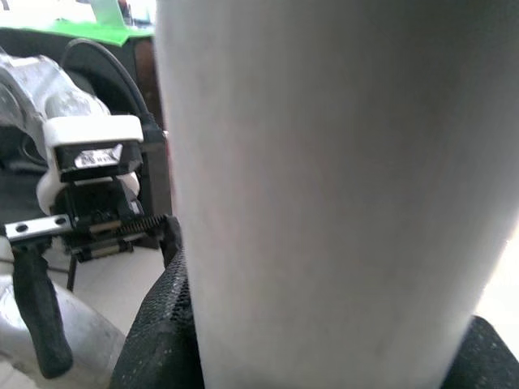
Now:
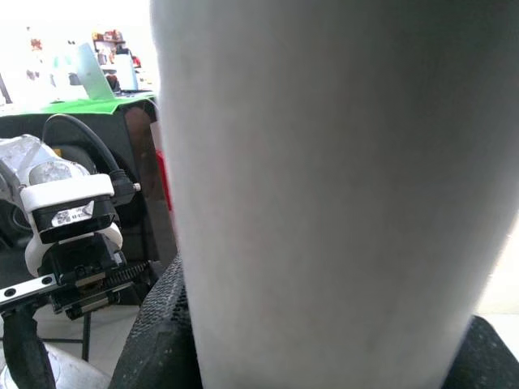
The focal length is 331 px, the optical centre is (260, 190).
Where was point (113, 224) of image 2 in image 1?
[132, 170]
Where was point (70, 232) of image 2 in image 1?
[89, 174]
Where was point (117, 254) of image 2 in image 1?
[134, 204]
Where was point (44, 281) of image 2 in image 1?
[57, 221]
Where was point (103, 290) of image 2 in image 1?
[115, 237]
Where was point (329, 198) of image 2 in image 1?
out of view
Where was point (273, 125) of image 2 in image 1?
out of view
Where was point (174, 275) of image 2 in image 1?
on the gripper
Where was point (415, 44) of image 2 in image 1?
out of view
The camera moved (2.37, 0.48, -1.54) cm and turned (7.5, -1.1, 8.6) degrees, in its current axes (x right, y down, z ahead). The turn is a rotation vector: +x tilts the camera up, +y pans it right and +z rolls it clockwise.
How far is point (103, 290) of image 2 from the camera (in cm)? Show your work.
In image 1: (115, 237)
Lens distortion: small
Without the rotation = (115, 237) rotated by (-7.5, 1.1, -8.6) degrees = (130, 303)
Disparity in x = 130 − 103 = 27 px
Pixels from centre = 130 − 260 = -130 px
Depth = (focal length × move right − pixels from centre × move ahead) / disparity = (331 × 2.37 − (-130) × (-1.54)) / 27 = (784.47 − 200.2) / 27 = 584.27 / 27 = 21.6 cm
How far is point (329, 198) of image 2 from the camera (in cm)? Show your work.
In image 1: out of view, so can't triangulate
Depth ≈ 4.4 cm
